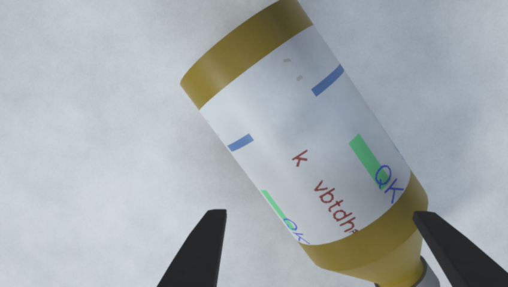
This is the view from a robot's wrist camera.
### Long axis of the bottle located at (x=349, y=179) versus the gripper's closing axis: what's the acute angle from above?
54 degrees

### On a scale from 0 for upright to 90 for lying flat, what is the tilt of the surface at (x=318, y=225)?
61 degrees

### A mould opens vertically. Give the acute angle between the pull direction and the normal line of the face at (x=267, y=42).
14 degrees

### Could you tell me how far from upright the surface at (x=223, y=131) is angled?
34 degrees

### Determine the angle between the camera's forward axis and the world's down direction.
10 degrees

